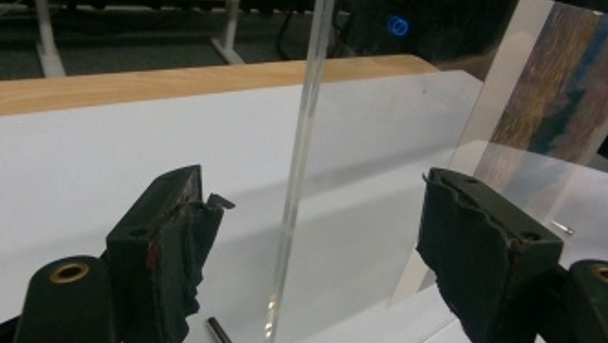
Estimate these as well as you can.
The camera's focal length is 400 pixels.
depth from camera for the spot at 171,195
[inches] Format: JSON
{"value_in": 3.2}
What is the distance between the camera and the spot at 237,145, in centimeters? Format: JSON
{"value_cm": 35.0}
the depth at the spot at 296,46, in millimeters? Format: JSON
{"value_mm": 2221}
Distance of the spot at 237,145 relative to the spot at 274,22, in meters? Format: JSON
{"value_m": 2.255}
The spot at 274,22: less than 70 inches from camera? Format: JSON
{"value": false}
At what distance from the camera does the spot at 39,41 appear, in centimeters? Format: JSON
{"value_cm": 155.8}
